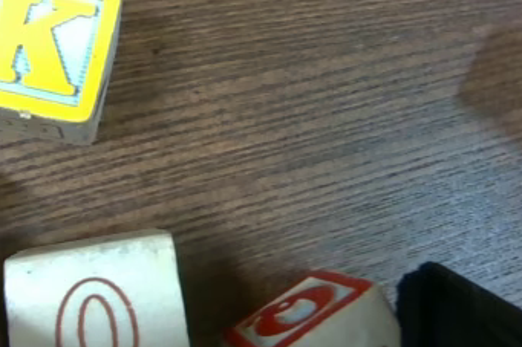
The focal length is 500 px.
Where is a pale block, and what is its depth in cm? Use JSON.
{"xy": [97, 320], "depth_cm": 8.8}
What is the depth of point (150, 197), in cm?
12.5
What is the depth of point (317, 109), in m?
0.137
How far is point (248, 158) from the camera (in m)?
0.131
